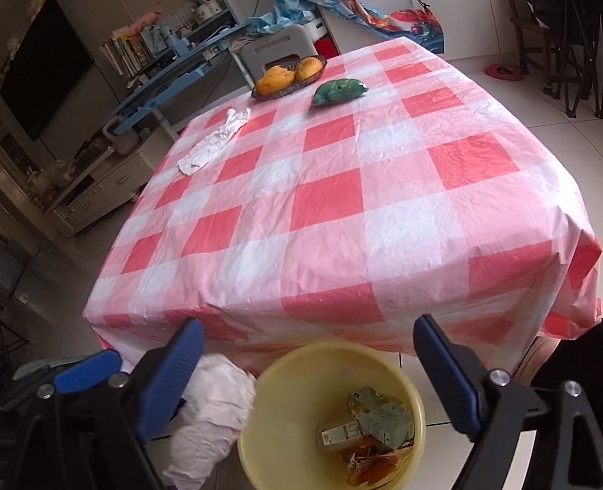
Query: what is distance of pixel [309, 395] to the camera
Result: 0.399m
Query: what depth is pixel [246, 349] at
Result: 0.286m
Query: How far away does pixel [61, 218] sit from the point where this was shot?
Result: 1.947m
